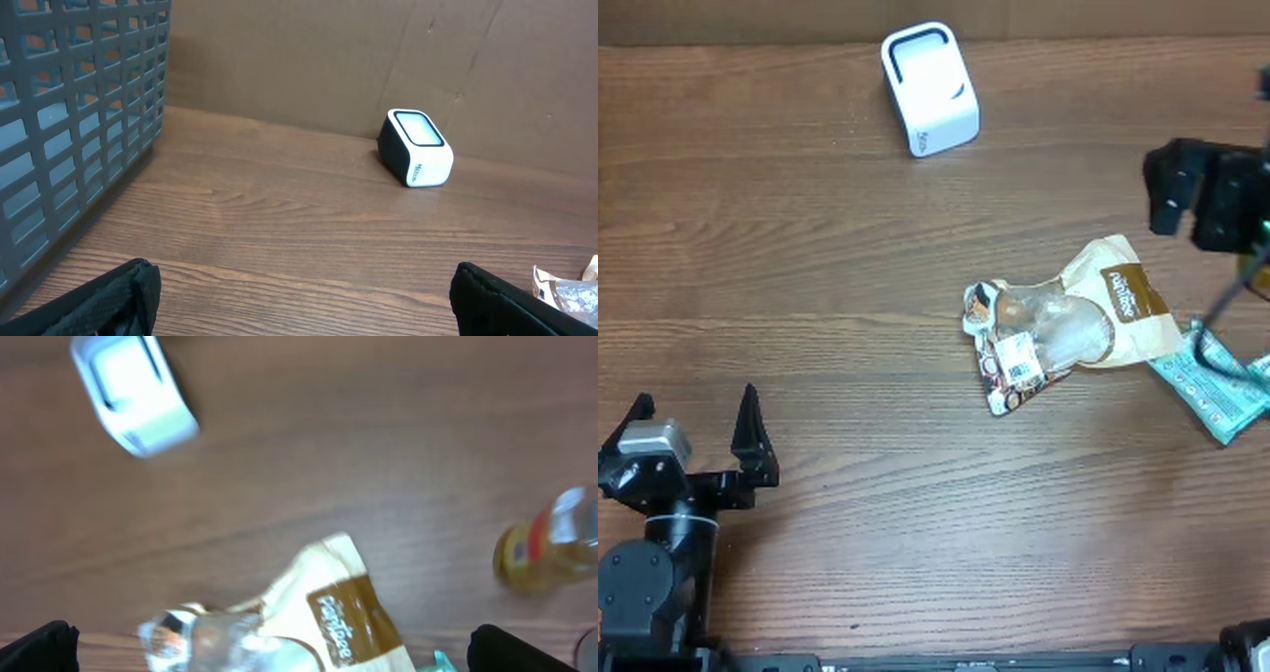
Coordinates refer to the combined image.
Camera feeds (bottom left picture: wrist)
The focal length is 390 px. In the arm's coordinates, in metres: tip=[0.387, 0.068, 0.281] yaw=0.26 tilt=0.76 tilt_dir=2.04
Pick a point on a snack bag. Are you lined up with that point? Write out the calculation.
Snack bag: pixel (284, 642)
Where the gripper would land if it went straight down: (340, 630)
Error right in the picture ~ -0.047 m
Error up in the picture ~ -0.010 m
Picture right, in the arm's axes = (cos(yaw), sin(yaw)) = (cos(0.26), sin(0.26)) = (0.966, 0.257)
Picture up, in the arm's axes = (-sin(yaw), cos(yaw)) = (-0.257, 0.966)
Move = error right * picture right + error up * picture up = -0.047 * (0.966, 0.257) + (-0.010) * (-0.257, 0.966) = (-0.043, -0.022) m
Goal = tip + move = (0.387, 0.068) + (-0.043, -0.022) = (0.344, 0.046) m
Distance to move = sqrt((-0.043)**2 + (-0.022)**2) = 0.048 m
Lined up (within 0.02 m)? 0.048 >= 0.02, so no
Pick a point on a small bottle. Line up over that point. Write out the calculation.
Small bottle: pixel (575, 531)
Where the gripper would land if it went straight down: (340, 630)
Error right in the picture ~ 0.147 m
Error up in the picture ~ 0.059 m
Picture right, in the arm's axes = (cos(yaw), sin(yaw)) = (cos(0.26), sin(0.26)) = (0.966, 0.257)
Picture up, in the arm's axes = (-sin(yaw), cos(yaw)) = (-0.257, 0.966)
Move = error right * picture right + error up * picture up = 0.147 * (0.966, 0.257) + 0.059 * (-0.257, 0.966) = (0.127, 0.095) m
Goal = tip + move = (0.387, 0.068) + (0.127, 0.095) = (0.514, 0.163) m
Distance to move = sqrt(0.127**2 + 0.095**2) = 0.159 m
Lined up already (within 0.02 m)? 0.159 >= 0.02, so no
